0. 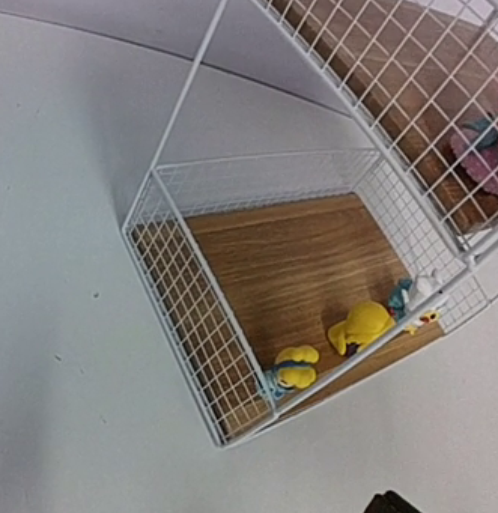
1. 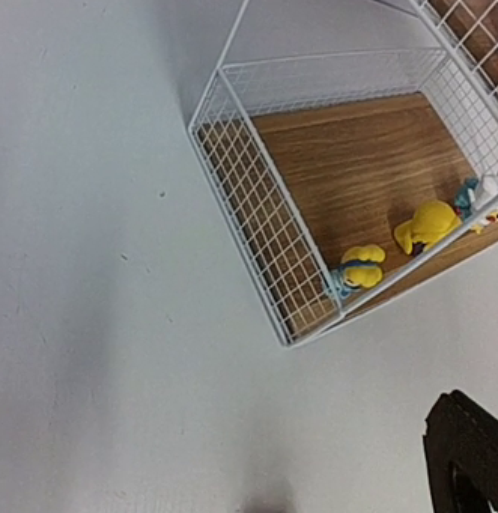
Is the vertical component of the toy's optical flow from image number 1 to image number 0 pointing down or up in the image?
down
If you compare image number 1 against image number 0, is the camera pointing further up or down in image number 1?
down
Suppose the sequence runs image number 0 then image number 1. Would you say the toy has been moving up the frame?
yes
